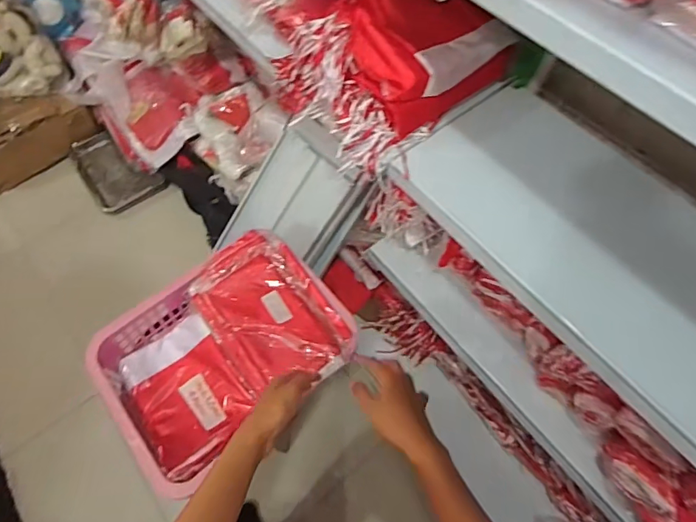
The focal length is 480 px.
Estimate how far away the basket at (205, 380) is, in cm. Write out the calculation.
Edges: (122, 434), (315, 274)
Real size ≈ 45.4 cm
Size in pixels = sqrt((315 - 122)^2 + (434 - 274)^2) = 251 px
Distance from the camera = focal length * real size / size in pixels = 480 * 45.4 / 251 = 86.8 cm
